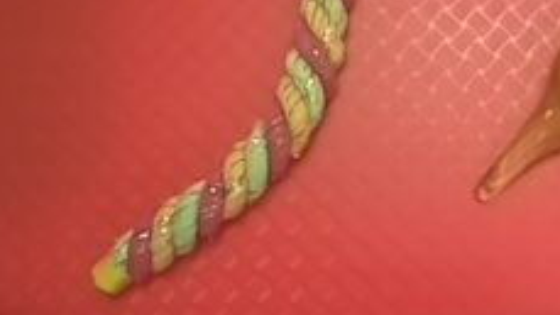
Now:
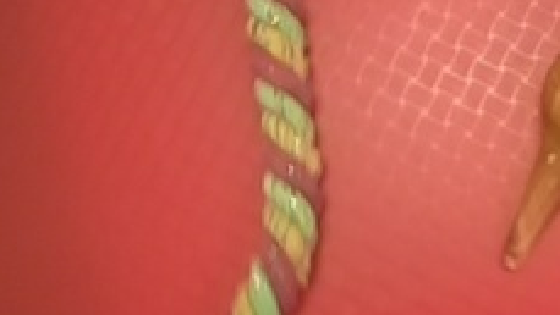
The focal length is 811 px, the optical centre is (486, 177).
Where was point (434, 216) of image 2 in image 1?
[427, 134]
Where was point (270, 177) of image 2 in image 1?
[294, 54]
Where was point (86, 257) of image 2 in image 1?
[104, 76]
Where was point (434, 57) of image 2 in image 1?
out of view
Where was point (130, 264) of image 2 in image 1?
[142, 95]
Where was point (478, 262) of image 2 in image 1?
[453, 186]
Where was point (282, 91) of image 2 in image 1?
out of view
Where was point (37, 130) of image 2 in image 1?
out of view
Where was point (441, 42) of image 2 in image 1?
out of view
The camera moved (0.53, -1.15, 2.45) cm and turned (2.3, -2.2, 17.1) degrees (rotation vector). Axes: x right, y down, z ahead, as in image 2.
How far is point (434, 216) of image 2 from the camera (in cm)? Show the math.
Match in image 1: (427, 134)
Lens distortion: small
Corrected for the turn = (427, 134) rotated by (-2.3, 2.2, -17.1) degrees = (453, 181)
Parallax in y = 181 - 216 = -35 px
Pixels from centre = 181 - 177 = 4 px
Depth = (focal length * move down - pixels from centre * move ahead) / parallax = (811 * (-1.15) - 4 * 2.45) / (-35) = (-932.65 - 9.8) / (-35) = -942.45 / (-35) = 26.9 cm
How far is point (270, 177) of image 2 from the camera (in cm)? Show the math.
Match in image 1: (294, 54)
Lens distortion: small
Corrected for the turn = (294, 54) rotated by (-2.3, 2.2, -17.1) degrees = (304, 144)
Parallax in x = 304 - 270 = 34 px
Pixels from centre = 304 - 486 = -182 px
Depth = (focal length * move right - pixels from centre * move ahead) / parallax = (811 * 0.53 - (-182) * 2.45) / 34 = (429.83 - (-445.9)) / 34 = 875.73 / 34 = 25.8 cm
